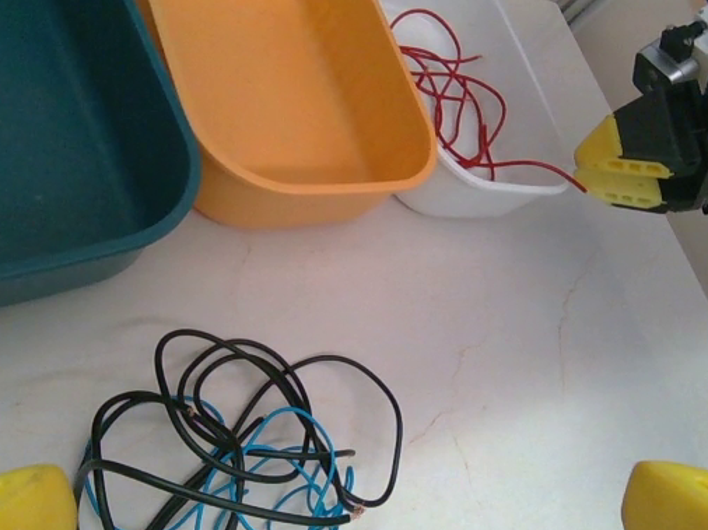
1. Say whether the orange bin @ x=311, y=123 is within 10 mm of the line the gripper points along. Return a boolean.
false
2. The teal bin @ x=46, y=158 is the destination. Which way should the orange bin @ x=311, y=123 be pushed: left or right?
left
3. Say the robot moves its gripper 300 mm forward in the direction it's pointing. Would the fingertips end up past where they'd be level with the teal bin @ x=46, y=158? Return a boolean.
true
